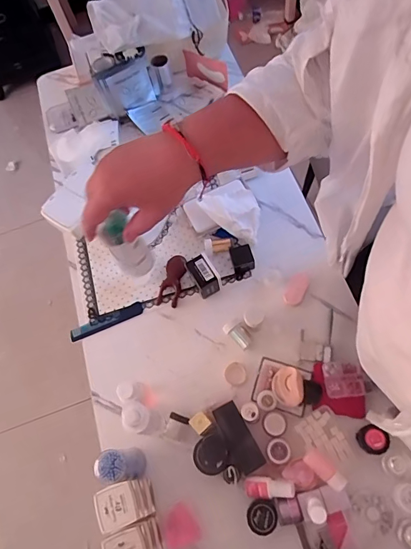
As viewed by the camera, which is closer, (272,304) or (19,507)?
(272,304)

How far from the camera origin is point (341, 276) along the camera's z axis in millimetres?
662

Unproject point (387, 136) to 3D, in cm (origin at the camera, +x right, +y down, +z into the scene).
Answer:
(16.0, -12.1, 35.4)

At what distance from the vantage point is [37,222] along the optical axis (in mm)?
1697

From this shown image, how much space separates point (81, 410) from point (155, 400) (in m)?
0.895

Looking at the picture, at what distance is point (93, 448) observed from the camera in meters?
1.339

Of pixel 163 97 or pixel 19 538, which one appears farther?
pixel 19 538

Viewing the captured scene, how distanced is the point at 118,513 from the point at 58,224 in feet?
1.582

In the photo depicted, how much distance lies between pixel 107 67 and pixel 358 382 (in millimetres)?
721

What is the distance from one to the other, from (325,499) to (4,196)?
186.9 centimetres

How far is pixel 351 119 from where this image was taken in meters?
0.391

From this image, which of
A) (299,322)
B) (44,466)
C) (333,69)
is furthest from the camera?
(44,466)

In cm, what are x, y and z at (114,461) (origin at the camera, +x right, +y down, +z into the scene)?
(-11.4, 23.4, 50.7)

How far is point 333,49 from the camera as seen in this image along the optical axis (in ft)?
1.162

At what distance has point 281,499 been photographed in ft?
1.734

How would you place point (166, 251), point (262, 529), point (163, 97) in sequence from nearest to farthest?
point (262, 529) < point (166, 251) < point (163, 97)

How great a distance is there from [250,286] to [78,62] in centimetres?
64.8

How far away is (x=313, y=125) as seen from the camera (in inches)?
16.04

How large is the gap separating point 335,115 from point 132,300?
1.440 ft

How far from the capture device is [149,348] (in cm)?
65.5

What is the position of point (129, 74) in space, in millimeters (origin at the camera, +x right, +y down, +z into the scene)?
(-146, -385, 778)

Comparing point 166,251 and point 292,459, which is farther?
point 166,251

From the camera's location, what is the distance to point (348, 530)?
515 millimetres
